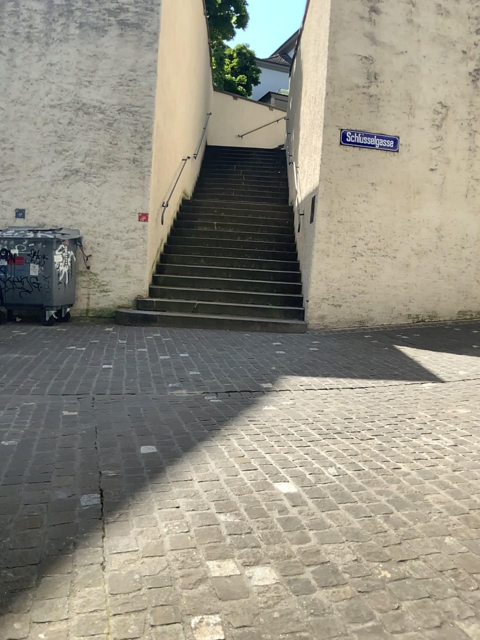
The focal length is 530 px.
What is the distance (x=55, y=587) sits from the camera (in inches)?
62.6

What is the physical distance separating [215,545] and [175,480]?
57 centimetres

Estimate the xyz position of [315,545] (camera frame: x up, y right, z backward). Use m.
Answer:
(-0.82, 0.27, -1.91)

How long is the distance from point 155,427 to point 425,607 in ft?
6.34

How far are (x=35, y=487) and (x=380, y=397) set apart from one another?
268cm

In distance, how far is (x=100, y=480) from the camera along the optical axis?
2359mm

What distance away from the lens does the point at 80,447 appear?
278cm

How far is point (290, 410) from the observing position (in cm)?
371

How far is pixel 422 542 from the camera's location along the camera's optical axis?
197 centimetres

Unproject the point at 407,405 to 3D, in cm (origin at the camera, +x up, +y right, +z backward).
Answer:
(-63, 121, -387)

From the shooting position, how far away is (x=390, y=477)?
2541mm

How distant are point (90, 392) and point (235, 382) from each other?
1217 mm

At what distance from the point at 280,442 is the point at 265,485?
61cm

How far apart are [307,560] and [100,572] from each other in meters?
0.69

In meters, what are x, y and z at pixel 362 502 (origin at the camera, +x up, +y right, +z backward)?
(-0.79, 0.52, -2.26)

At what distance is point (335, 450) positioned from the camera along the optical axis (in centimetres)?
290

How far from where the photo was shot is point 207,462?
8.66 feet

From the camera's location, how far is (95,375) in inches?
181
